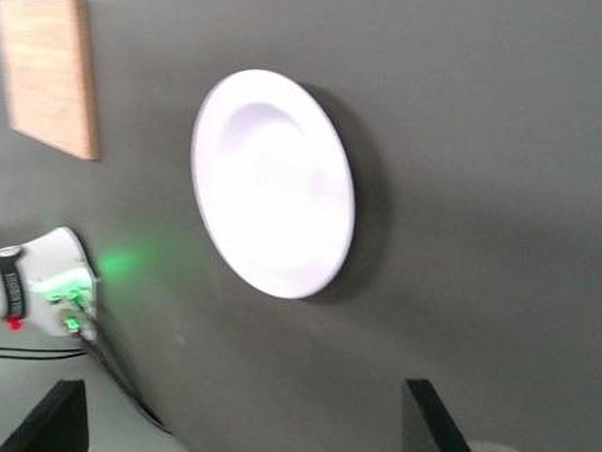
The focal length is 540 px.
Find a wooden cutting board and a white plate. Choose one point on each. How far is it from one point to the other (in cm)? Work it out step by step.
Wooden cutting board: at (40, 32), depth ≈ 87.1 cm
White plate: at (269, 164), depth ≈ 52.6 cm
Difference across the image ≈ 44.6 cm
Depth difference = 87.1 − 52.6 = 34.5 cm
Total distance = √(difference across the image² + depth difference²) = √(44.6² + 34.5²) = 56.4 cm
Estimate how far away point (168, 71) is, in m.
0.644
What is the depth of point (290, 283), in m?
0.510
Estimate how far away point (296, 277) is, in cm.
50.6
